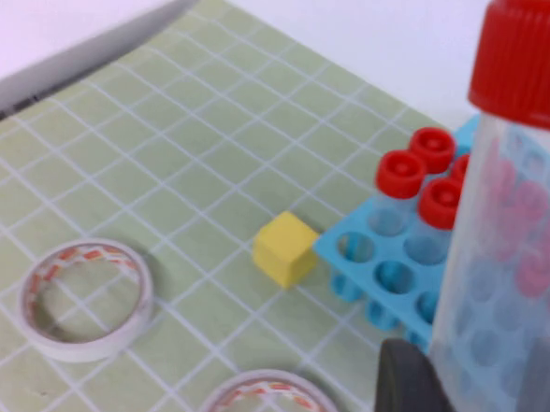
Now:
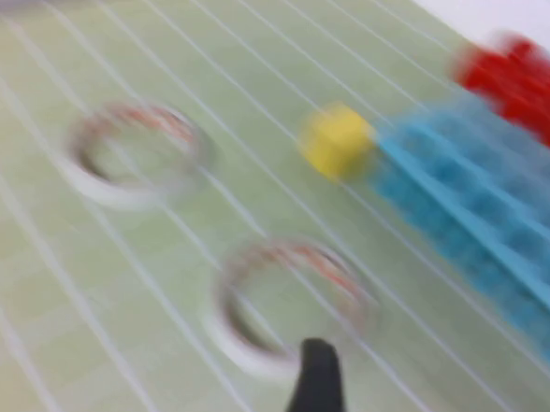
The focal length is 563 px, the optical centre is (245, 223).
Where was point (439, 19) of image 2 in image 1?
[367, 80]
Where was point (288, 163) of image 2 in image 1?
[240, 272]
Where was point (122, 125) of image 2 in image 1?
[69, 266]
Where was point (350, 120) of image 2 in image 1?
[291, 226]
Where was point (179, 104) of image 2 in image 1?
[124, 227]
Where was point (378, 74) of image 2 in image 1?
[315, 154]
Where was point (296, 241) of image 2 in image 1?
[258, 362]
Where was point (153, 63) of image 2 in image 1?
[93, 186]
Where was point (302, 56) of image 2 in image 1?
[239, 148]
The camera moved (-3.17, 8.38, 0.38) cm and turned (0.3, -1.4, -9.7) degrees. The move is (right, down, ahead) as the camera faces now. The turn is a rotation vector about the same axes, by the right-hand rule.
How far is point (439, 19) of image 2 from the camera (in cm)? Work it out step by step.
Match in image 1: (367, 80)
Lens distortion: small
Without the rotation = (367, 80) rotated by (-0.3, 1.4, 9.7) degrees = (404, 106)
Shift in y = 106 - 19 = 87 px
Pixels from centre = 106 - 223 = -117 px
Depth = (focal length * move down - pixels from centre * move ahead) / shift = (563 * 8.38 - (-117) * 0.38) / 87 = (4717.94 - (-44.46)) / 87 = 4762.4 / 87 = 54.7 cm
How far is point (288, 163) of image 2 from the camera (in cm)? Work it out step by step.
Match in image 1: (240, 272)
Lens distortion: small
Without the rotation = (240, 272) rotated by (-0.3, 1.4, 9.7) degrees = (245, 275)
Shift in y = 275 - 163 = 112 px
Pixels from centre = 275 - 223 = 52 px
Depth = (focal length * move down - pixels from centre * move ahead) / shift = (563 * 8.38 - 52 * 0.38) / 112 = (4717.94 - 19.76) / 112 = 4698.18 / 112 = 41.9 cm
